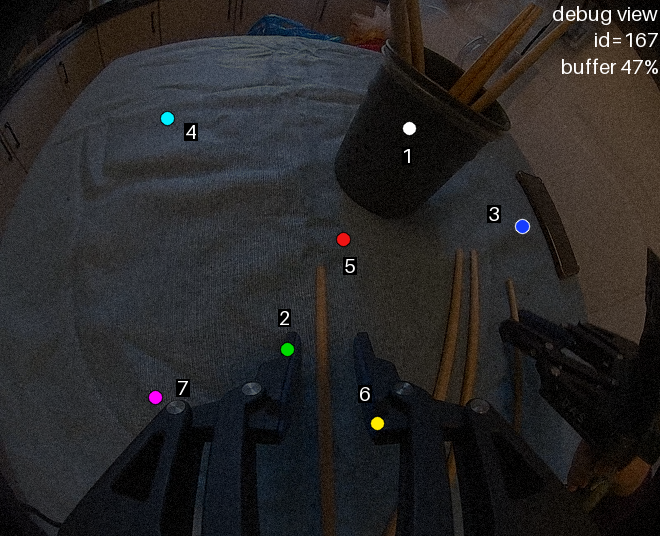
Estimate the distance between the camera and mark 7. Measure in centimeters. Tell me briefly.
Mark 7 lies at roughly 10 centimeters from the camera.
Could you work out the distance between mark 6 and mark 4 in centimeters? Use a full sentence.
Mark 4 lies at a distance from mark 6 of about 26 centimeters.
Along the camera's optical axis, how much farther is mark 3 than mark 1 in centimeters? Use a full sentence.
From the viewpoint, mark 3 is farther than mark 1 by approximately 12 centimeters.
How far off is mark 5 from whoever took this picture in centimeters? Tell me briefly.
Mark 5 lies at roughly 16 centimeters from the camera.
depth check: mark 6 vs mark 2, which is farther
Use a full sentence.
Checking mark 6 against mark 2, the farther from the camera turns out to be mark 2.
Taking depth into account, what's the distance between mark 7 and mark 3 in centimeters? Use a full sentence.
Taking depth into account, mark 7 and mark 3 are 36 centimeters apart.
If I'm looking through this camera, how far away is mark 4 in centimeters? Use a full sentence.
The estimated depth of mark 4 from the camera is 16 centimeters.
